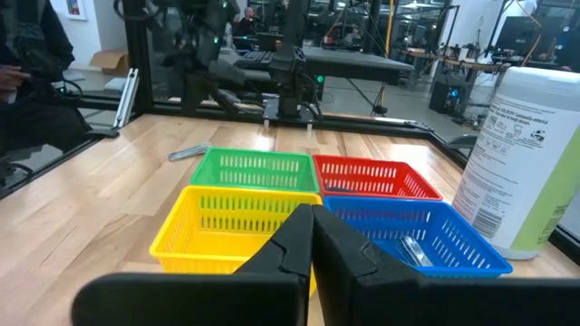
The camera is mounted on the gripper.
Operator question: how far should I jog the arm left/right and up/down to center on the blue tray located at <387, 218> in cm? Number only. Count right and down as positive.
(10.8, 12.6)
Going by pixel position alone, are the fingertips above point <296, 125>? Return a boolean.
false
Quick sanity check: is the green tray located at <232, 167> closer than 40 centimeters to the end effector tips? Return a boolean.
true
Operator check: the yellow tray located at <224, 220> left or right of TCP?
left
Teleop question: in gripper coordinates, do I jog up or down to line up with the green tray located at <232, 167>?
down
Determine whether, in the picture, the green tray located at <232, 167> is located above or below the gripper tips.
above
